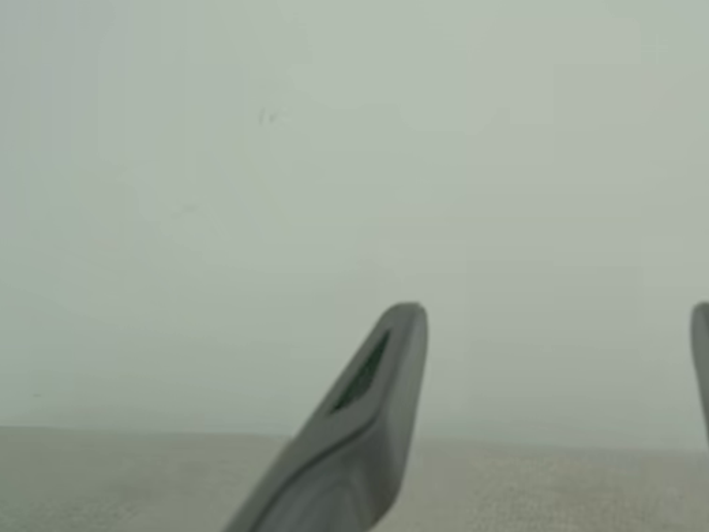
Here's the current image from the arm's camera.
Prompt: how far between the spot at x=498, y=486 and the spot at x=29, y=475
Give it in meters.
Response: 0.353 m.

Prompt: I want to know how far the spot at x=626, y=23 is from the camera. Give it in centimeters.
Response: 55.7 cm.

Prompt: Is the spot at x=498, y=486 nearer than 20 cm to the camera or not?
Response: No.

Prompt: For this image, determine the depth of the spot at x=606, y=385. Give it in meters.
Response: 0.646 m.

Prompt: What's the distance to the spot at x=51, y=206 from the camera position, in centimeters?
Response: 87.7 cm.

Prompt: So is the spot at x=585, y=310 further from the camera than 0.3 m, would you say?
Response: Yes.

